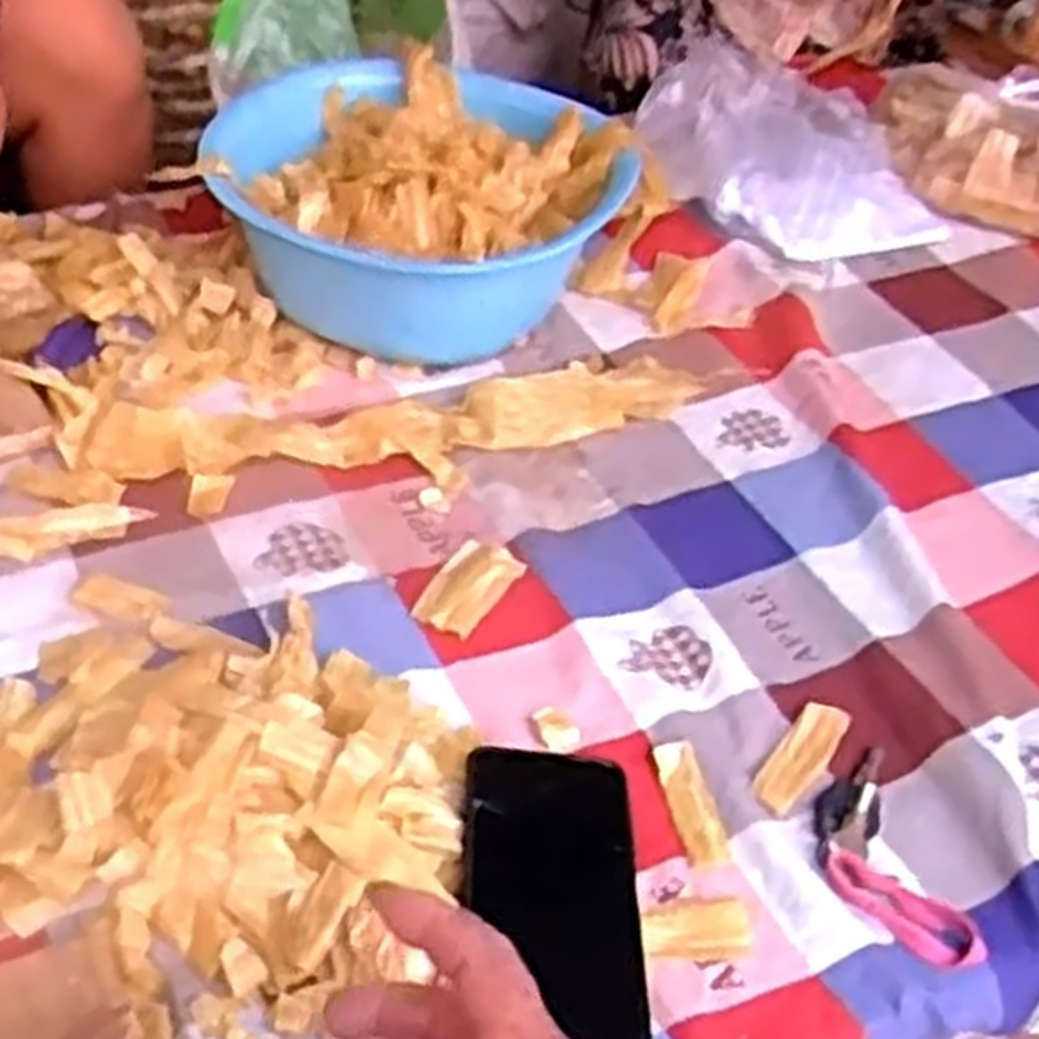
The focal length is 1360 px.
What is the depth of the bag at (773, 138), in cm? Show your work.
Edges: (651, 86), (946, 238)
True span ≈ 25.5 cm
Span in the image = √((946 − 651)² + (238 − 86)²) = 332 px
Distance = focal length × true span ÷ span in the image = 1360 × 25.5 ÷ 332 = 104.5 cm
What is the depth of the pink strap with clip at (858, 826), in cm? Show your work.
Edges: (864, 753), (979, 962)
True span ≈ 11.0 cm
Span in the image = √((979 − 864)² + (962 − 753)²) = 239 px
Distance = focal length × true span ÷ span in the image = 1360 × 11.0 ÷ 239 = 62.6 cm
